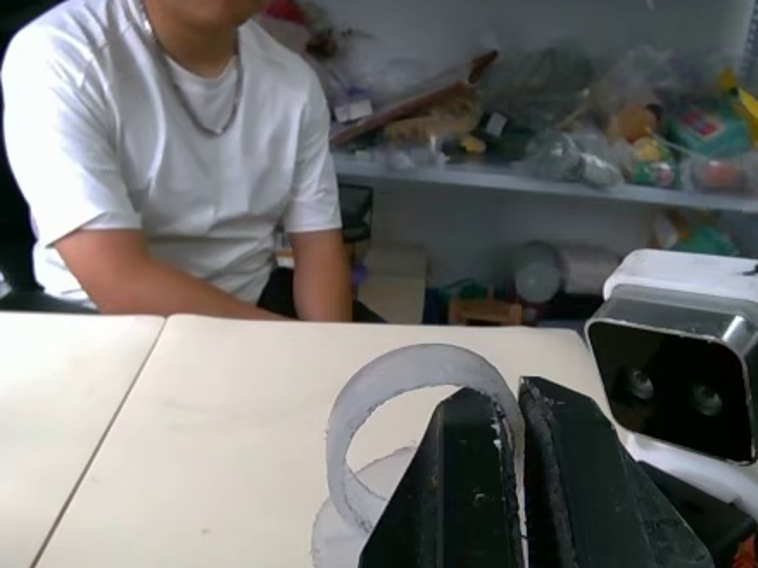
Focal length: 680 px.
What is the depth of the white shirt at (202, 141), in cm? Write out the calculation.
True size ≈ 40.0 cm
Edges: (6, 150), (327, 136)
Size in pixels = √((327 − 6)² + (150 − 136)²) = 321 px
Depth = focal length × true size / size in pixels = 680 × 40.0 / 321 = 84.7 cm
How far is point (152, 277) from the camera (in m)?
0.83
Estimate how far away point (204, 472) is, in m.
0.42
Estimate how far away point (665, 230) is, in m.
1.75
